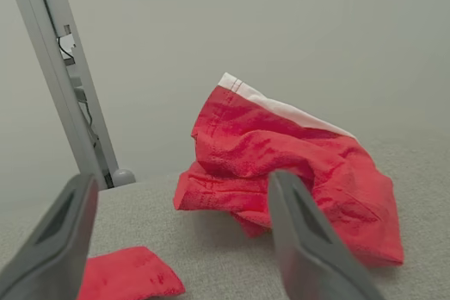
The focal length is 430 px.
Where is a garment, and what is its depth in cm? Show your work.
Location: (259, 137)
Edge pixels: (193, 138), (397, 211)
Size in the image = sqrt((397 - 193)^2 + (211 - 138)^2) = 217 px
Physical size ≈ 13.9 cm
Distance = focal length * physical size / size in the image = 430 * 13.9 / 217 = 27.5 cm
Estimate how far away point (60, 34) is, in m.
0.65
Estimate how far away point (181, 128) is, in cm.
72.8
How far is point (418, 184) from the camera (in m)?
0.34
